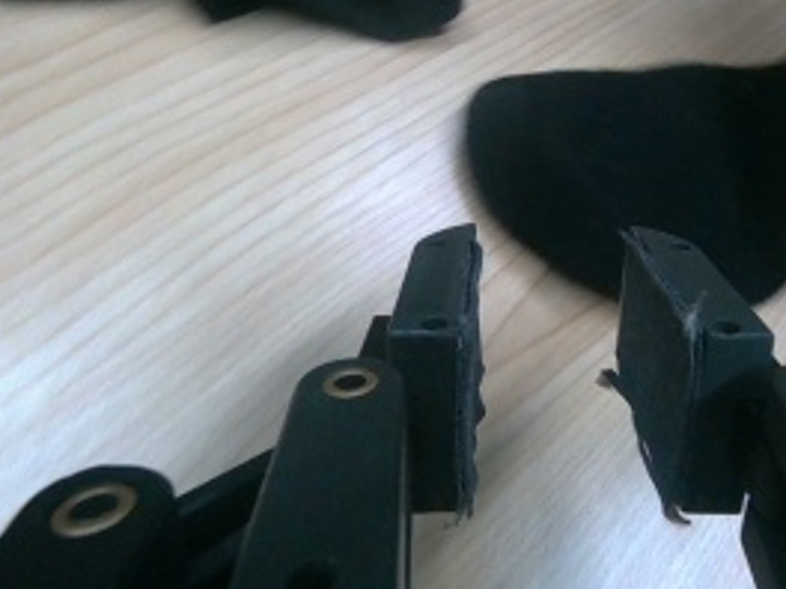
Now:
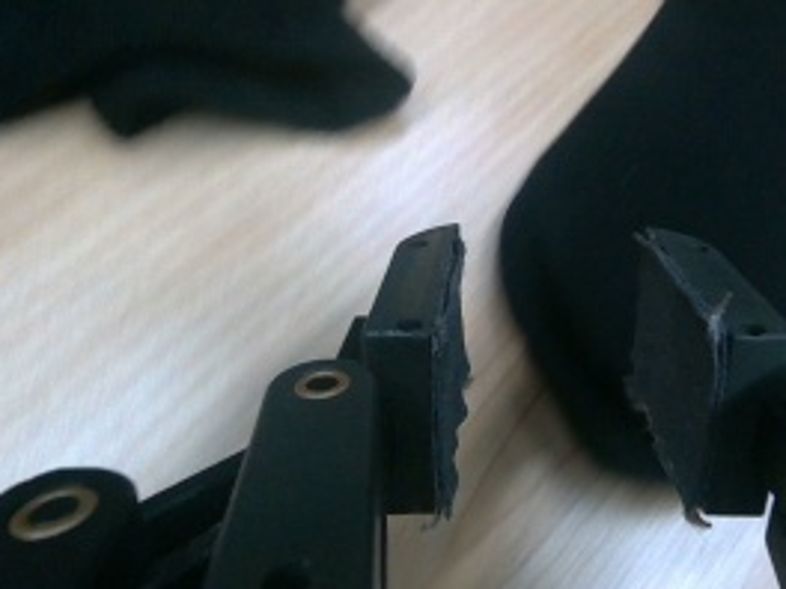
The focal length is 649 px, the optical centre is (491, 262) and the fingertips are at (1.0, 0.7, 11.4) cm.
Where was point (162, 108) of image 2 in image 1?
[247, 2]
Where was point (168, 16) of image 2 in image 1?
out of view
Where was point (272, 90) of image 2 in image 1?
out of view
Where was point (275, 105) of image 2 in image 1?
[344, 9]
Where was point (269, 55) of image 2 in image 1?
out of view
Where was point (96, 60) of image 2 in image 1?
out of view
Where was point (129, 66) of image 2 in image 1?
out of view
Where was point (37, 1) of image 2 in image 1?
out of view
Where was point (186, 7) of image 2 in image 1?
out of view
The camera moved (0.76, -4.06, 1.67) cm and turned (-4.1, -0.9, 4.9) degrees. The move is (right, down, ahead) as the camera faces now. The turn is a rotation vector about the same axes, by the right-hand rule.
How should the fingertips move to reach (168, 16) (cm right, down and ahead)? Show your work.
In image 1: out of view, so can't triangulate
Depth by eye ~ 13.9 cm
Right of the camera = (x - centre x) * depth / focal length = (168 - 491) * 13.9 / 649 = -6.9 cm
Down from the camera = (y - centre y) * depth / focal length = (16 - 262) * 13.9 / 649 = -5.3 cm
From the fingertips = (right, down, depth) - fingertips = (-6.9, -5.3, 13.9) - (1.0, 0.7, 11.4) = (-7.9, -6.0, 2.5) cm
Between the fingers? no
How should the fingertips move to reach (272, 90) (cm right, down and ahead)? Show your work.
In image 1: out of view, so can't triangulate
Depth by eye ~ 15.0 cm
Right of the camera = (x - centre x) * depth / focal length = (272 - 491) * 15.0 / 649 = -5.1 cm
Down from the camera = (y - centre y) * depth / focal length = (90 - 262) * 15.0 / 649 = -4.0 cm
From the fingertips = (right, down, depth) - fingertips = (-5.1, -4.0, 15.0) - (1.0, 0.7, 11.4) = (-6.1, -4.7, 3.6) cm
Between the fingers? no
